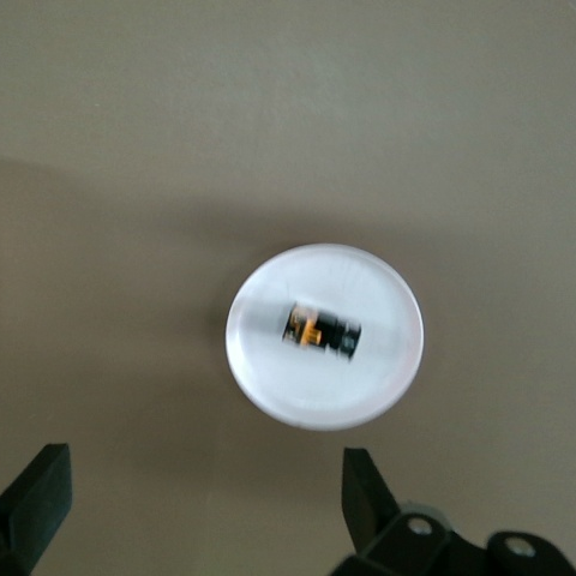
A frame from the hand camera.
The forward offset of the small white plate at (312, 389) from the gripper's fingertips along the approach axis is 30 centimeters.
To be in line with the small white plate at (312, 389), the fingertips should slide 9 centimeters right.
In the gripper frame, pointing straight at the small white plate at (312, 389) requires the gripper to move down.
